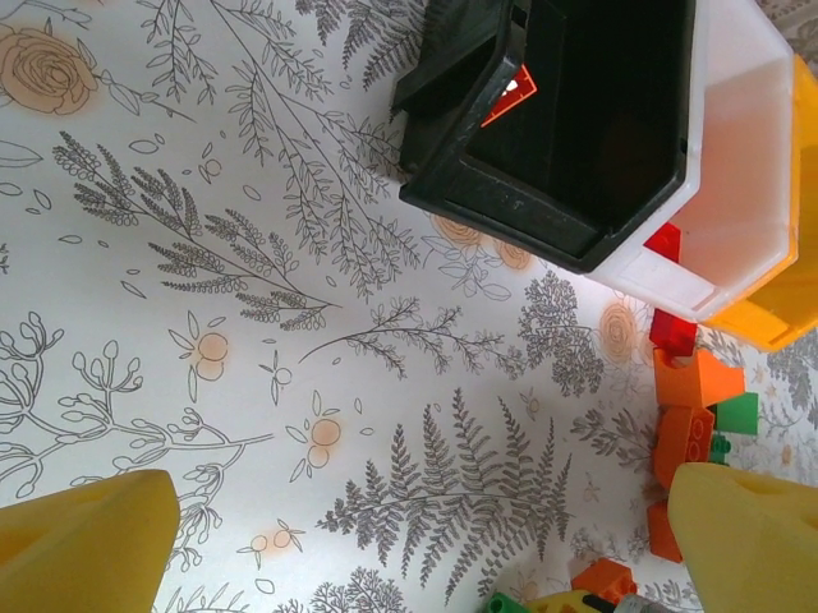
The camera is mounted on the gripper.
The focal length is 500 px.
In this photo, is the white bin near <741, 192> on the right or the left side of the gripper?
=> right
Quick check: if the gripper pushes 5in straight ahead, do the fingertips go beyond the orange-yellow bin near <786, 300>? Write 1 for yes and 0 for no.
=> 0
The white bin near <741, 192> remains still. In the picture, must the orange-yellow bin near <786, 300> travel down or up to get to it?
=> up
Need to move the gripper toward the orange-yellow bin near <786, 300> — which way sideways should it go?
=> right
